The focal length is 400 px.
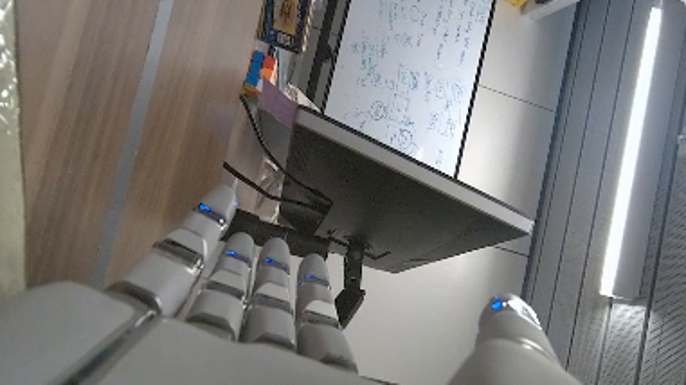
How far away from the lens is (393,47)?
211.9 centimetres

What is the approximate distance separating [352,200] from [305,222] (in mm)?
166

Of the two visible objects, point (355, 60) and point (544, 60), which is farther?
point (544, 60)

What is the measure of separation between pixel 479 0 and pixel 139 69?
7.475 ft

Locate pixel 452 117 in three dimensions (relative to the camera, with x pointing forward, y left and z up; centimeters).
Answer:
(211.6, -57.3, 34.6)

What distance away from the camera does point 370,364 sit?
86.01 inches

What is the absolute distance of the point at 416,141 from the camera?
208.3cm

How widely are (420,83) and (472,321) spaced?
4.198ft

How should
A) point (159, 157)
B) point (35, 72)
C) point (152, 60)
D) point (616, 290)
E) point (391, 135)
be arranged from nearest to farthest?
point (35, 72), point (152, 60), point (159, 157), point (616, 290), point (391, 135)

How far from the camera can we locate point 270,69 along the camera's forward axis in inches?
25.36

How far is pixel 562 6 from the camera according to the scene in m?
2.509

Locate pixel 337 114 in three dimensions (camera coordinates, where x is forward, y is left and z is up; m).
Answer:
(2.054, 0.024, 0.348)

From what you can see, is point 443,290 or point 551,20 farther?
point 551,20

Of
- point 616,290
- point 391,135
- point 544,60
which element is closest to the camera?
point 616,290

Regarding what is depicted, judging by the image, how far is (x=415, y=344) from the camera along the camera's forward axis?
2.224 m

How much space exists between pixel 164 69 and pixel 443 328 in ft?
7.373

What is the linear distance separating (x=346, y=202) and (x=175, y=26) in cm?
41.5

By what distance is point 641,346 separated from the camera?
1.483 metres

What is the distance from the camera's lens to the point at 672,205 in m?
1.549

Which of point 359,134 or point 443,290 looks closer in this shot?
point 359,134

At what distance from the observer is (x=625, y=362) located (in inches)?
60.26

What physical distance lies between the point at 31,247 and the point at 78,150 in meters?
0.048

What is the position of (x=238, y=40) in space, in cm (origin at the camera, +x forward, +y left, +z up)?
(46.3, 11.3, 15.0)
